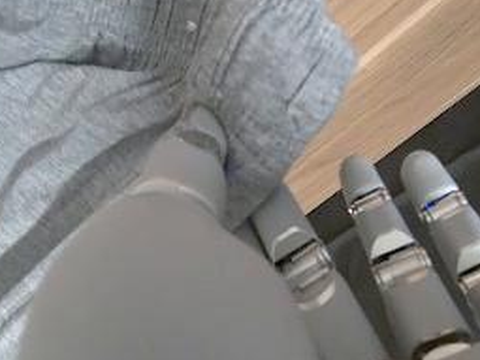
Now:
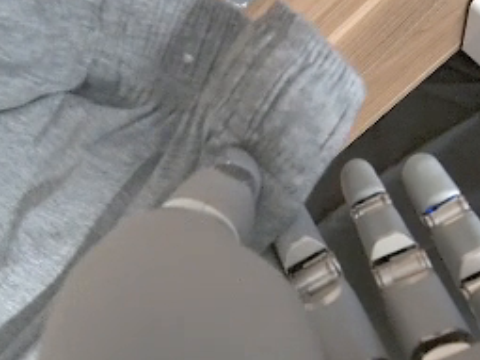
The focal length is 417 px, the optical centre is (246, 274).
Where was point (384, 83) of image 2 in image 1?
[441, 84]
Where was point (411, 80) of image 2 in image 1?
[469, 82]
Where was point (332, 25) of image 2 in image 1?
[391, 23]
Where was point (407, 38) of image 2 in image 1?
[467, 39]
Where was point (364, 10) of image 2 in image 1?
[425, 10]
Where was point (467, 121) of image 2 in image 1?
out of view
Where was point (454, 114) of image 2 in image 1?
out of view
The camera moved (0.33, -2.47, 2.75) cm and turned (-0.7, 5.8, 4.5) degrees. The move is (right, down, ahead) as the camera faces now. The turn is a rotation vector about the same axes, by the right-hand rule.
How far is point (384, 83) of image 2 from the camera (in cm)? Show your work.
In image 1: (441, 84)
Lens distortion: small, but non-square pixels can throw off triangulation
Depth by eye ≈ 45.3 cm
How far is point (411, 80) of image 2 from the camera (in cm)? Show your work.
In image 1: (469, 82)
Lens distortion: small, but non-square pixels can throw off triangulation
Depth by eye ≈ 47.9 cm
